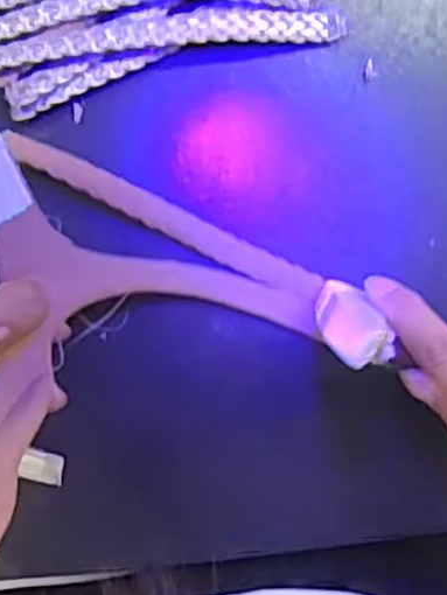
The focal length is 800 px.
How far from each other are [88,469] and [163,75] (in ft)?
0.610

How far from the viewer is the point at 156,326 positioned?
36.8 cm

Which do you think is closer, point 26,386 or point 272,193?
point 26,386

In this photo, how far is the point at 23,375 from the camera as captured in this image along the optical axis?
11.95 inches

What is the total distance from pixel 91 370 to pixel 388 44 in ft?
0.666

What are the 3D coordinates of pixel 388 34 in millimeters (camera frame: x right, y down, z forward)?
(75, -121, 372)

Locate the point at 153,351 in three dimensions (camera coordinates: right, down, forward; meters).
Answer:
(-0.033, 0.025, 0.369)

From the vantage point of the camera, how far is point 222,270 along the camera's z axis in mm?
362

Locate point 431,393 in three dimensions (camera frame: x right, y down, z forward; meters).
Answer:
(0.081, 0.038, 0.317)

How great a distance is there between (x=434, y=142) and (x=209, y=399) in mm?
159

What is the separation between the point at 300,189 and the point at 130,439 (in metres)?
0.141

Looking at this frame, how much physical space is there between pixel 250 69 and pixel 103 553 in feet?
0.781

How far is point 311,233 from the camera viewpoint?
0.369 meters

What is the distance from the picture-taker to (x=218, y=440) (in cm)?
37.7

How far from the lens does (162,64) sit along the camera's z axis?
1.190 ft

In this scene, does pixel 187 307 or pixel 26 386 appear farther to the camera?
pixel 187 307

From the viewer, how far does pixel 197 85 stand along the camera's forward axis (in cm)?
36.4

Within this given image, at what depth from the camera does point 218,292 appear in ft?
1.184

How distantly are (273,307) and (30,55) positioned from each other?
157 millimetres

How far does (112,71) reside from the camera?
14.17 inches
